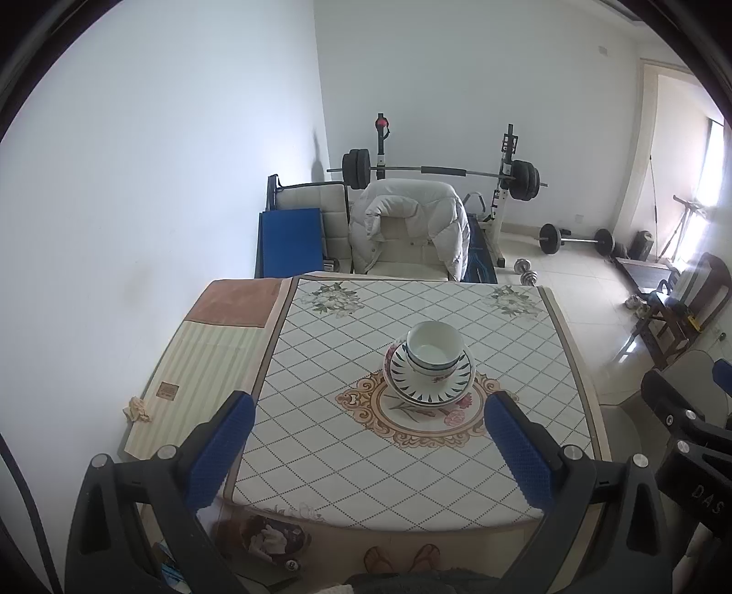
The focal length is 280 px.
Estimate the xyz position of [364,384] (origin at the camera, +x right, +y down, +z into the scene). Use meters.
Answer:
(-0.006, 0.162, 0.613)

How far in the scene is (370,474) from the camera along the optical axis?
46.8cm

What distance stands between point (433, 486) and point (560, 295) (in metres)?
1.939

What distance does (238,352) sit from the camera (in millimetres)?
691

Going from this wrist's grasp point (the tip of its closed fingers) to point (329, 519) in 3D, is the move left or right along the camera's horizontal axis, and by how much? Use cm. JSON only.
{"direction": "left", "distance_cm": 6.9}

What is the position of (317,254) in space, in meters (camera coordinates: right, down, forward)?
(-0.235, -0.268, 1.288)

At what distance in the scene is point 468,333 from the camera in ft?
2.280

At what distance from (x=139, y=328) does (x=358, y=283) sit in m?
0.674

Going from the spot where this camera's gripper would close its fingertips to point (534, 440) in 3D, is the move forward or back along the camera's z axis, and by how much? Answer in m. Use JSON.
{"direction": "back", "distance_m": 0.054}

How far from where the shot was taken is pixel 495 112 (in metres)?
1.680

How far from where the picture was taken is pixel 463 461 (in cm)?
46.7

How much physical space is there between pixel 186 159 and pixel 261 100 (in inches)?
24.98

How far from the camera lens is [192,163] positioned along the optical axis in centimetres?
70.9

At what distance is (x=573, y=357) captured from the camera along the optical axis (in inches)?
23.77

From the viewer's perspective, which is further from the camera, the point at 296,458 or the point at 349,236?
the point at 349,236

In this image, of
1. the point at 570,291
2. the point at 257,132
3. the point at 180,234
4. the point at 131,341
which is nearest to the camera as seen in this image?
the point at 131,341

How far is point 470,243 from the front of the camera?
193.4 cm

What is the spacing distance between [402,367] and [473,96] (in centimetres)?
222.6

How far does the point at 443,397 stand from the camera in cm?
54.6

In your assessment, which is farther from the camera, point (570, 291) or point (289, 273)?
point (570, 291)

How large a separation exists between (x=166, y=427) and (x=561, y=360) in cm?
102.7

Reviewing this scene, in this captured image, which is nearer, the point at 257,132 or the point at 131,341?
the point at 131,341

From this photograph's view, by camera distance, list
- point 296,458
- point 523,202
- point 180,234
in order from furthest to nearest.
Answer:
point 523,202, point 180,234, point 296,458

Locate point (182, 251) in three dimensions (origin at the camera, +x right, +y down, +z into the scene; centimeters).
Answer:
(-59.8, -19.2, 75.2)

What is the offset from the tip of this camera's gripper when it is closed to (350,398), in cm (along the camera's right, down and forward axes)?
(-3.8, 15.5, 45.9)

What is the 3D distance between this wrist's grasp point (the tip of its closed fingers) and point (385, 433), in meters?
0.451

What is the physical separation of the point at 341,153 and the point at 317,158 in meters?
0.331
